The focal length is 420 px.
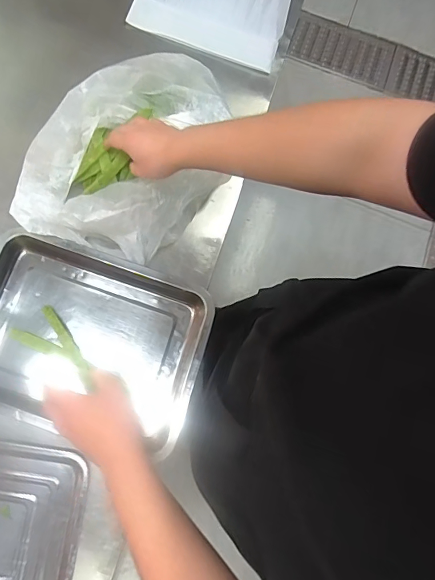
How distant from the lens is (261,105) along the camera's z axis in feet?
2.568

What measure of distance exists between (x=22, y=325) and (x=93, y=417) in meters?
0.253

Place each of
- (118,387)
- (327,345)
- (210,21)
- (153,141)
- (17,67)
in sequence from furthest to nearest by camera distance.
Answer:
(210,21) → (17,67) → (153,141) → (118,387) → (327,345)

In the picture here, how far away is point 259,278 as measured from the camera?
160.6cm

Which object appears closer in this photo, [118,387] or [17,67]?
[118,387]

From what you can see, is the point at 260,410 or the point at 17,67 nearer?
the point at 260,410

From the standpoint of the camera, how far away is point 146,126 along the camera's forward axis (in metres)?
0.578

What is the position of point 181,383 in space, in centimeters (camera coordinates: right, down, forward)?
(-5.9, 13.9, 65.9)

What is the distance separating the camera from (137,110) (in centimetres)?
65.5

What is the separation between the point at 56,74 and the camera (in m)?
0.723

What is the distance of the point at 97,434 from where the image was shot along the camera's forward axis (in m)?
0.460

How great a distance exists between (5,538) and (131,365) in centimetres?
29.4

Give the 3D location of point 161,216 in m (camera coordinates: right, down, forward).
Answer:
(-0.086, -0.110, 0.610)

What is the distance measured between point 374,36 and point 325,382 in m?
2.079

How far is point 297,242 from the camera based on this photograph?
1650 millimetres

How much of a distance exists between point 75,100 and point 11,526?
654 mm

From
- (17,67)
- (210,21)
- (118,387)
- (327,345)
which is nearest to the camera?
(327,345)

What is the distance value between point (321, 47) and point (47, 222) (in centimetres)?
173.4

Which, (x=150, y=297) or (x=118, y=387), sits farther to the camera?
(x=150, y=297)

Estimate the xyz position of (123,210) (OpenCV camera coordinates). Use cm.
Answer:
(-13.6, -11.3, 57.9)

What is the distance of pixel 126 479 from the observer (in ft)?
1.407

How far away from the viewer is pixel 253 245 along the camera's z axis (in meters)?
1.579

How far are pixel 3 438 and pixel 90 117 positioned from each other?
1.664ft
